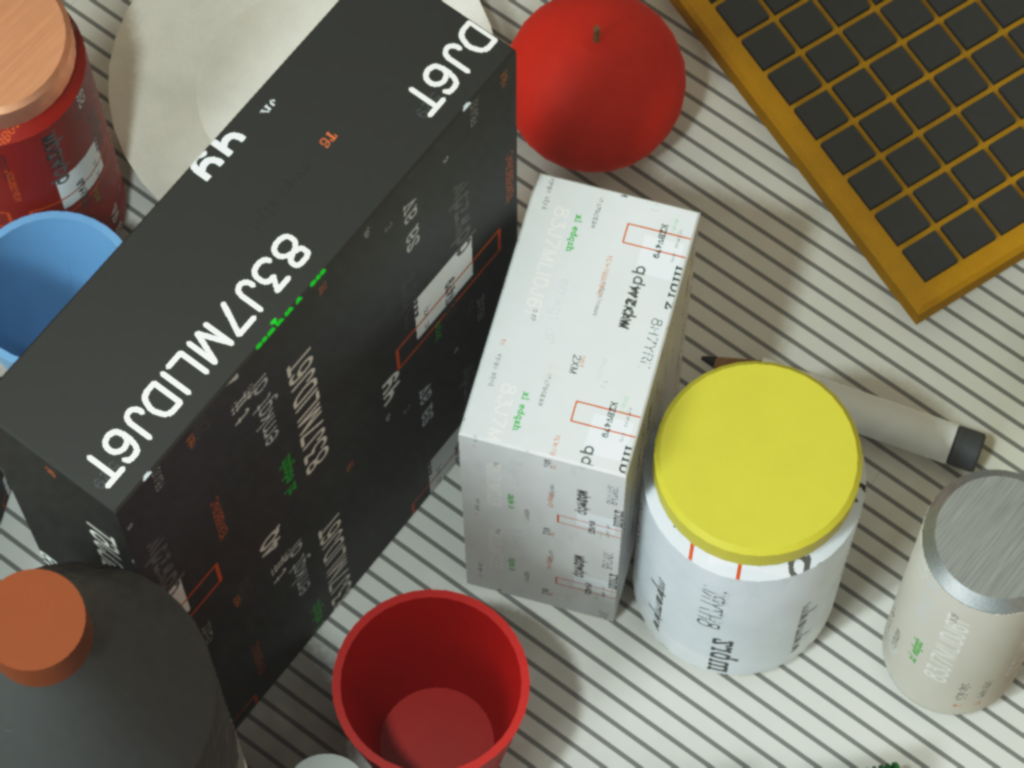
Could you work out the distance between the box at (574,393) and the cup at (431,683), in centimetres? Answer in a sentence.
The straight-line distance between the box at (574,393) and the cup at (431,683) is 17.2 centimeters.
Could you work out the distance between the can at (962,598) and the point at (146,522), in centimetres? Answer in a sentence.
The straight-line distance between the can at (962,598) and the point at (146,522) is 29.3 centimeters.
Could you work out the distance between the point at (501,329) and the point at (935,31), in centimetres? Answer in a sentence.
The straight-line distance between the point at (501,329) and the point at (935,31) is 30.2 centimeters.
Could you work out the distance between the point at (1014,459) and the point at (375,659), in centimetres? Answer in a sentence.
The straight-line distance between the point at (1014,459) and the point at (375,659) is 27.3 centimeters.
